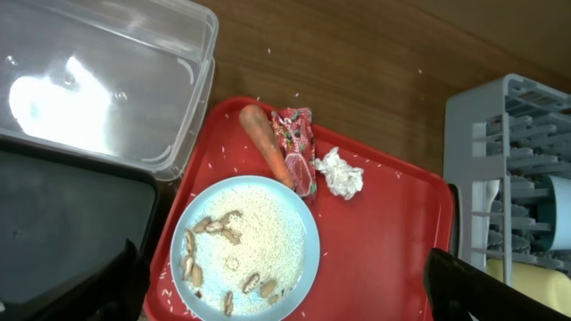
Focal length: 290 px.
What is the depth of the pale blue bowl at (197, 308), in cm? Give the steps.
Physical span ≈ 18.6 cm
Opposite edges: (170, 248), (319, 248)
Apparent span = 319 − 170 = 149 px
Distance = focal length × physical span ÷ apparent span = 290 × 18.6 ÷ 149 = 36.2 cm
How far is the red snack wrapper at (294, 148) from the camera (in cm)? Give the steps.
Physical span ≈ 11.9 cm
Opposite edges: (291, 108), (298, 195)
Apparent span = √((298 − 291)² + (195 − 108)²) = 87 px
Distance = focal length × physical span ÷ apparent span = 290 × 11.9 ÷ 87 = 39.7 cm
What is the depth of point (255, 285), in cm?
35.9
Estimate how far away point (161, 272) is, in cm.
33.2
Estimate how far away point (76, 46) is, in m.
0.355
